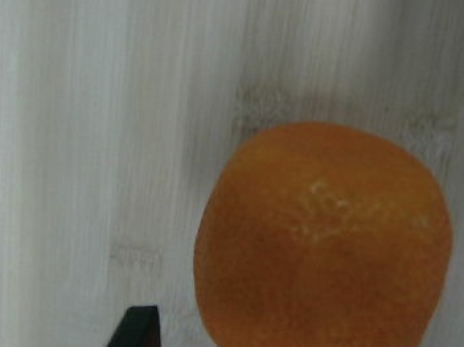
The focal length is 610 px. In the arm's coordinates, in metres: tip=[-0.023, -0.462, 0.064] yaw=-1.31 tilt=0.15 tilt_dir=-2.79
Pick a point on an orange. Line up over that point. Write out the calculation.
Orange: at (324, 256)
Where the gripper would land: (341, 320)
Gap right in the image ≈ -0.006 m
Gap up in the image ≈ 0.024 m
Image right, in the arm's axes = (cos(yaw), sin(yaw)) = (cos(-1.31), sin(-1.31)) = (0.258, -0.966)
Image up, in the arm's axes = (-sin(yaw), cos(yaw)) = (0.966, 0.258)
Move = gap right × image right + gap up × image up = -0.006 × (0.258, -0.966) + 0.024 × (0.966, 0.258) = (0.022, 0.012) m
Target = tip + move = (-0.023, -0.462) + (0.022, 0.012) = (-0.001, -0.450) m
Length of the move = √(0.022² + 0.012²) = 0.025 m
Lined up to begin with (within 0.02 m)? 0.025 ≥ 0.02, so no
